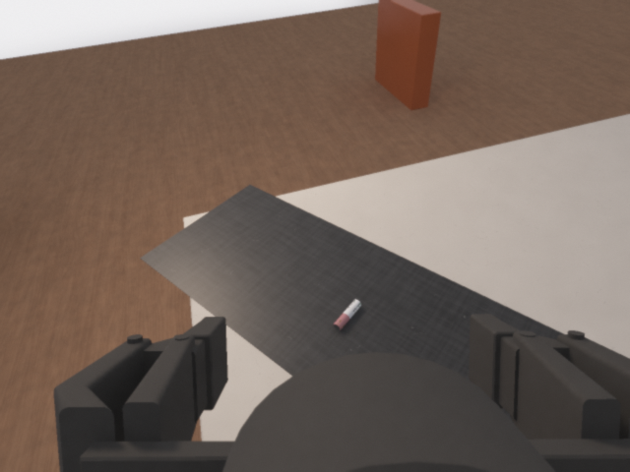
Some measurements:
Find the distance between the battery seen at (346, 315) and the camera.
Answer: 45.4 cm
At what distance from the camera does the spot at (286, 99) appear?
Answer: 267.5 cm
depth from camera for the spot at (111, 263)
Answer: 159.5 cm
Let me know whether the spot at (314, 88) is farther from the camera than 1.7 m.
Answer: yep
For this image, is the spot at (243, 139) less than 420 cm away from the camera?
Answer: yep
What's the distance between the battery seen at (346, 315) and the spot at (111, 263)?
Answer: 144.1 cm
